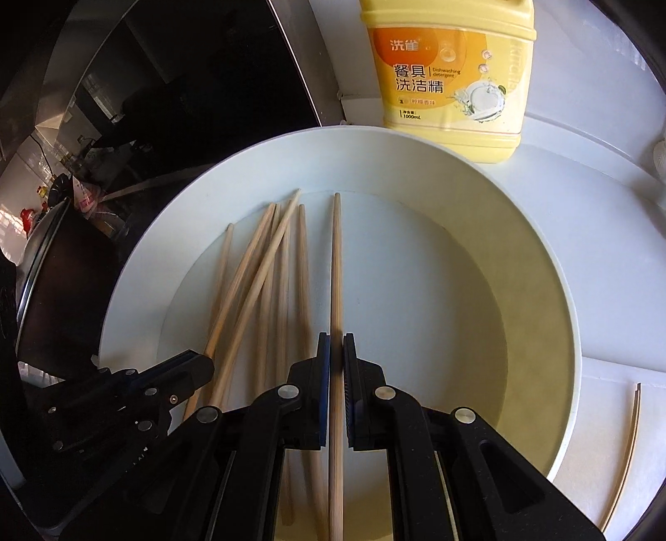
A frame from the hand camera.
the others at (266, 266) distance to camera (cm)	17.4
straight-line distance the plate at (537, 249) to the single chopstick at (336, 266) (cm)	11.6
estimated depth of the single chopstick at (336, 266) (cm)	16.0
farther from viewpoint the plate at (537, 249) vs the point at (487, 323)	point at (487, 323)
